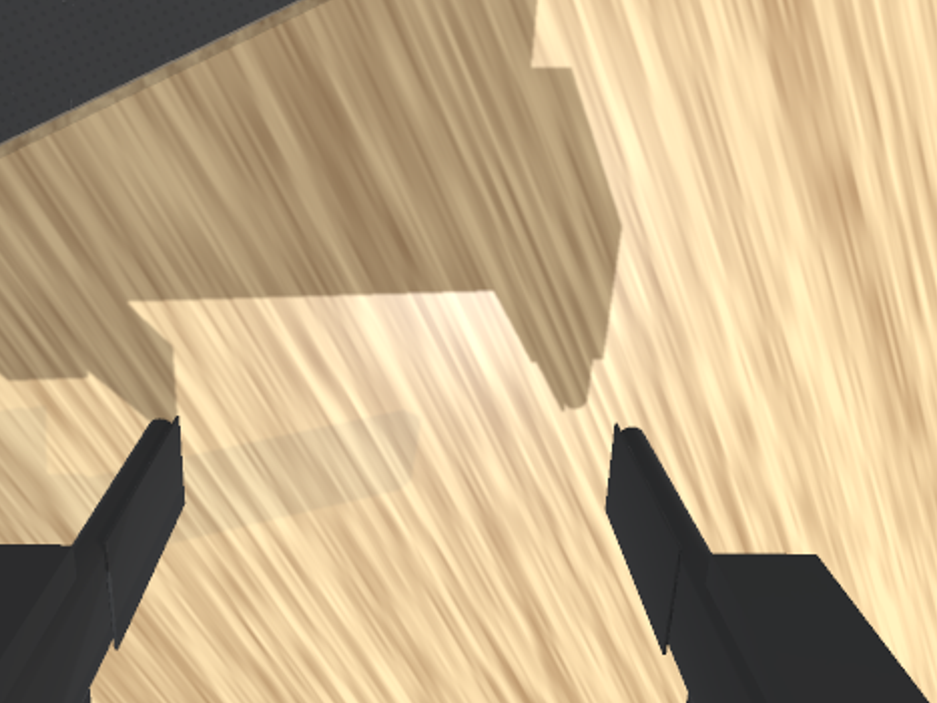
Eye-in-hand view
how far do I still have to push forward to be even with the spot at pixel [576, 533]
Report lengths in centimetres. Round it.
3 cm

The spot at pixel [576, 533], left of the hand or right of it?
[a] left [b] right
[b]

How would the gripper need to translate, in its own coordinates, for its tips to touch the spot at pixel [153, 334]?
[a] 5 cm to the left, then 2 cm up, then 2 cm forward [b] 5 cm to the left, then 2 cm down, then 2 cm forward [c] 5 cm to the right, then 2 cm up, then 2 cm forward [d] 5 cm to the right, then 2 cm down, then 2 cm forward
[a]

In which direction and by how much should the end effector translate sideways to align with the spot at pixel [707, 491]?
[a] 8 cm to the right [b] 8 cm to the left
[a]

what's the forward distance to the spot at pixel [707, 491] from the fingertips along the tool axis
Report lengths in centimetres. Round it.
3 cm

